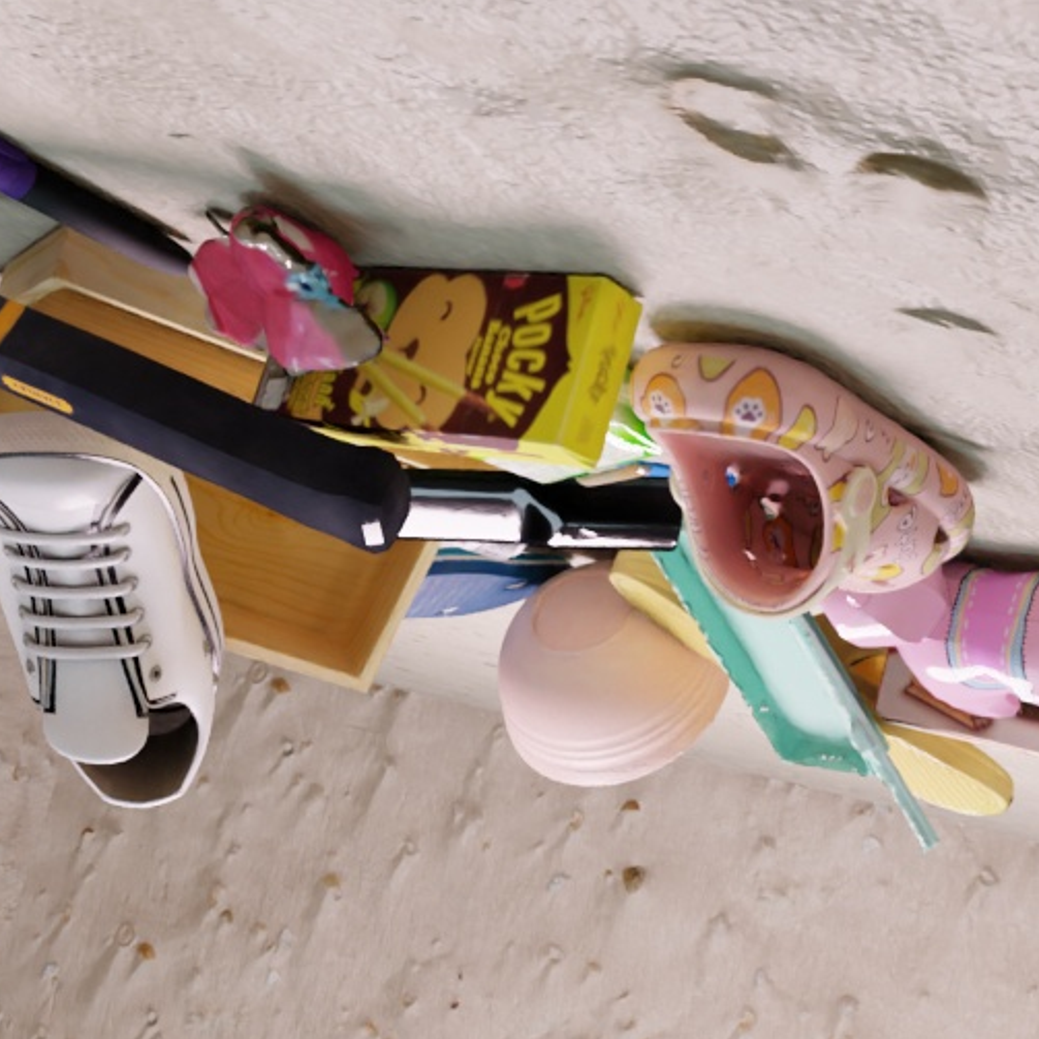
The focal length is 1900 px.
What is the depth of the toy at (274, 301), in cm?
66.1
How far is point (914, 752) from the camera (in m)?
1.042
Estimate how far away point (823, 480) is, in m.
0.668
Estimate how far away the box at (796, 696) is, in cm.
96.9
